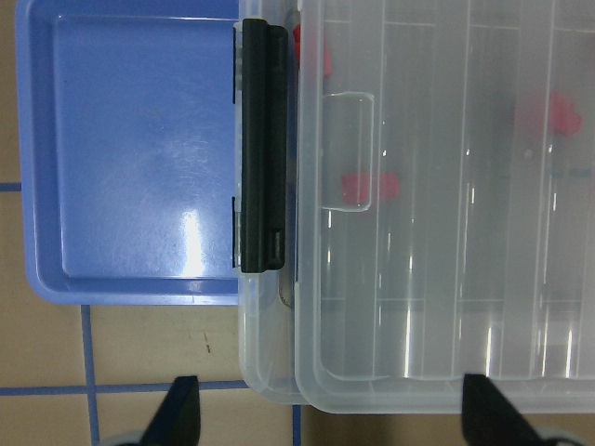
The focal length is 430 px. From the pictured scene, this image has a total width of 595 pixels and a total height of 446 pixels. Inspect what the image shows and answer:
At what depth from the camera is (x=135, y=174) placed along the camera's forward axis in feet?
1.560

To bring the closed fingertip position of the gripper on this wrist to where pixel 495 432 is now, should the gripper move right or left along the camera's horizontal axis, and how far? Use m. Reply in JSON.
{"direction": "right", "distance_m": 0.043}

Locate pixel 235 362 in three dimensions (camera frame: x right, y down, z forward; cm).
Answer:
(-7.7, 16.4, 50.2)

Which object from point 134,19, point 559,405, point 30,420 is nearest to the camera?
point 559,405

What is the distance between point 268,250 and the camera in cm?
31.5

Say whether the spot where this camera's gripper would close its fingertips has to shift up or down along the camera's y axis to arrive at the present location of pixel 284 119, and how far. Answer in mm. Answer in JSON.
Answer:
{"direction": "up", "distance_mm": 133}

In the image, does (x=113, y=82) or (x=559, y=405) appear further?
(x=113, y=82)

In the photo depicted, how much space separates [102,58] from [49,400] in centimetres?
39.5

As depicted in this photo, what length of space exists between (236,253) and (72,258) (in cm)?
26.8

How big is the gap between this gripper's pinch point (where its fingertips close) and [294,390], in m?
0.178

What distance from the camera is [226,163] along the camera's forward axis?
478 mm

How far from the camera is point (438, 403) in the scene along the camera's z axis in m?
0.316

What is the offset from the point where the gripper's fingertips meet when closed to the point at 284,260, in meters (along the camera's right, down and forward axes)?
(-0.025, -0.030, 0.160)

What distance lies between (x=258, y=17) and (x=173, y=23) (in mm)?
207

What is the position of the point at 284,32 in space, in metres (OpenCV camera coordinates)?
(-0.012, -0.135, 0.306)

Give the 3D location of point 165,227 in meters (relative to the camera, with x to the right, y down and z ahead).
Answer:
(-0.152, 0.005, 0.482)

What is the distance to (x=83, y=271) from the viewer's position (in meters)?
0.484

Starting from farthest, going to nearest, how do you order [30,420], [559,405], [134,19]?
[30,420]
[134,19]
[559,405]

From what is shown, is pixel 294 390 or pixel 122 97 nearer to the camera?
pixel 294 390

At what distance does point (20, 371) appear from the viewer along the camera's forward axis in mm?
496

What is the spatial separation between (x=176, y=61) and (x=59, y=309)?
0.309 m

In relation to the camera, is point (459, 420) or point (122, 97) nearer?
point (122, 97)

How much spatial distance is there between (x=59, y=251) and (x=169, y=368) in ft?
0.595

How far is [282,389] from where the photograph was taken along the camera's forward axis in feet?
1.053

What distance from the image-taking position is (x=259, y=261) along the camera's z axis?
1.018ft

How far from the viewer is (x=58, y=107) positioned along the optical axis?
46.6 cm

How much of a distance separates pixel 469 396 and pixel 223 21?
445mm
